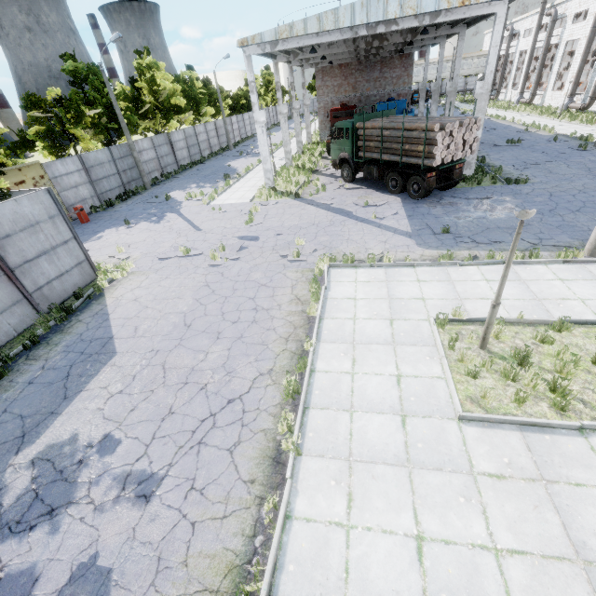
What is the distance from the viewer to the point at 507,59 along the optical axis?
5162 centimetres

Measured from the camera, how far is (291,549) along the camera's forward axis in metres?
4.38

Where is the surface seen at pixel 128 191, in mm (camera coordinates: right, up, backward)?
(-14375, 9068, -25344)

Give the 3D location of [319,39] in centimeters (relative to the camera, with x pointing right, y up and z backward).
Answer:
(119, 1404, -1619)

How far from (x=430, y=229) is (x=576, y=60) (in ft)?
141

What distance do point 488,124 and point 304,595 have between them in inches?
1752

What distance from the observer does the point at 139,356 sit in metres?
8.30

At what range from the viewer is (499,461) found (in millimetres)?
5027

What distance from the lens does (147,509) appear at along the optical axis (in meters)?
5.05

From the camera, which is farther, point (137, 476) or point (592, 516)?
point (137, 476)

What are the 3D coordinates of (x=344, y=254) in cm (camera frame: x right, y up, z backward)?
(170, 159, -1097)

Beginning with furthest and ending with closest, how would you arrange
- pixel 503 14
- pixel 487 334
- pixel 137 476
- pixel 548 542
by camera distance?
pixel 503 14 → pixel 487 334 → pixel 137 476 → pixel 548 542

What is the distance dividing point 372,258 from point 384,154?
9.08 m

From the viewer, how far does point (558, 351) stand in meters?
6.53

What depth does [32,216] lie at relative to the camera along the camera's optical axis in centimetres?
1021

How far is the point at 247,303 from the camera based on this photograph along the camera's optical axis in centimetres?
984

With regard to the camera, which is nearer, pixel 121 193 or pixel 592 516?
pixel 592 516

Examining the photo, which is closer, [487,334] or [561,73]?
[487,334]

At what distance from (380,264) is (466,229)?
4.72 metres

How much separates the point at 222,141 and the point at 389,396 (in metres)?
45.8

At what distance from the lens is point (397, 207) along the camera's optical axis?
15.6m

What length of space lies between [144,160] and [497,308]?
30925mm

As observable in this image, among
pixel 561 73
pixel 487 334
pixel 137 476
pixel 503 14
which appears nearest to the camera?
pixel 137 476
